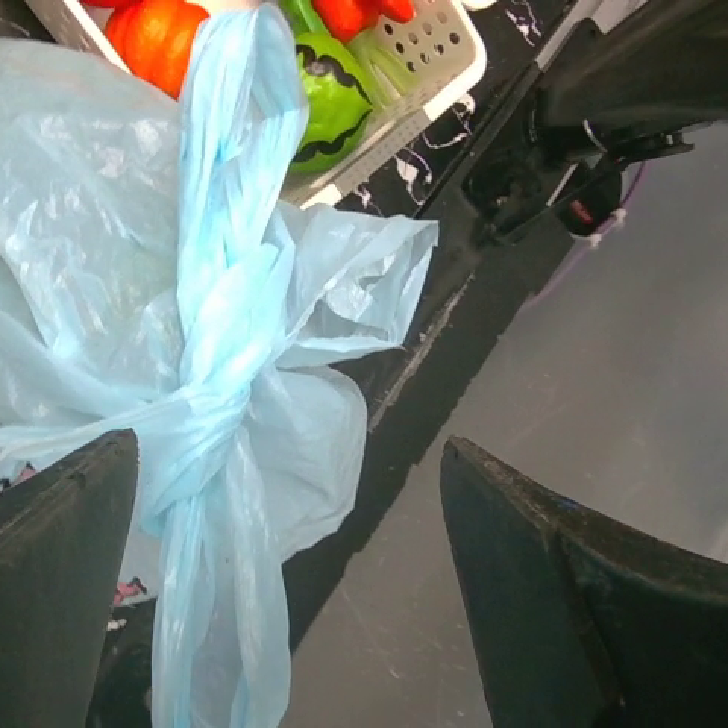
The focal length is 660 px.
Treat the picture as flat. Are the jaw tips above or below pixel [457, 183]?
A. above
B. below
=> B
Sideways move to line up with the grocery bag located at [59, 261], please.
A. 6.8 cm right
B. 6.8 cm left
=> B
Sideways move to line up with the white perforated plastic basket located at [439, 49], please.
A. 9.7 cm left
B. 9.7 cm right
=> B
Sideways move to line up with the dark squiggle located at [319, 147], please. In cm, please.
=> 1.6 cm right.
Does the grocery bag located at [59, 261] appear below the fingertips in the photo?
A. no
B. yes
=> A
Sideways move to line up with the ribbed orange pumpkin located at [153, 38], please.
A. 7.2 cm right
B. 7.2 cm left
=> B
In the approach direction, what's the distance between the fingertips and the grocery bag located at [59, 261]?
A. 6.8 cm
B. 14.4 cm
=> A
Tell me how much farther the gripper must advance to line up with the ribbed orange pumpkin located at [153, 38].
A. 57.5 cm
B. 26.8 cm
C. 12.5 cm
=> B
